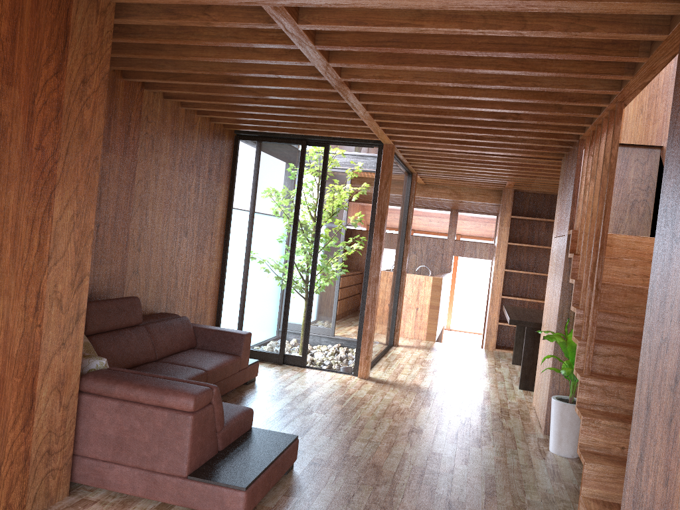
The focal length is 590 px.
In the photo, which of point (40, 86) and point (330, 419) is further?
point (330, 419)

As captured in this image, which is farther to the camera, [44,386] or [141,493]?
[141,493]

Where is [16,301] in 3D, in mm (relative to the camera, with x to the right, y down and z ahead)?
(-1310, 168, 2314)

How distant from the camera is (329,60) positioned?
3.24 m

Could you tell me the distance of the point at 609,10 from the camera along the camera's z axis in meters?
2.19

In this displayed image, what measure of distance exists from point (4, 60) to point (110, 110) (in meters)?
2.00

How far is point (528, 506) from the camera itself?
3213 millimetres

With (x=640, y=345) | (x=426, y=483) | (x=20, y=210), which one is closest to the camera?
(x=20, y=210)

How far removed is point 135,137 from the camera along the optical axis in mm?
4384

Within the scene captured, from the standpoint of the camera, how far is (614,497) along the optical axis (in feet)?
9.67

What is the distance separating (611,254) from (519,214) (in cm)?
443

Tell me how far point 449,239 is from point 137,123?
741cm

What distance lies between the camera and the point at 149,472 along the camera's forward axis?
2.73 m

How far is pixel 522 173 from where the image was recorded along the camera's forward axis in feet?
22.0

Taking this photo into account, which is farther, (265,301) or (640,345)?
(265,301)

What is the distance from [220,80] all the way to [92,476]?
2563 millimetres

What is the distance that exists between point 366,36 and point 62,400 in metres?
2.23

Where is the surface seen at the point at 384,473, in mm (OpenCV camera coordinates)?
(202, 1260, 3445)

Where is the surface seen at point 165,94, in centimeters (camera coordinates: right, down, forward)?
(-147, -130, 469)

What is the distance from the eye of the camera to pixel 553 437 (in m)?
4.14

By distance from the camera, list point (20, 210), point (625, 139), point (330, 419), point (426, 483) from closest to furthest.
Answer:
point (20, 210), point (426, 483), point (330, 419), point (625, 139)

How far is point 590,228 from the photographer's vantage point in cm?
380

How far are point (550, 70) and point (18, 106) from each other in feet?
7.96
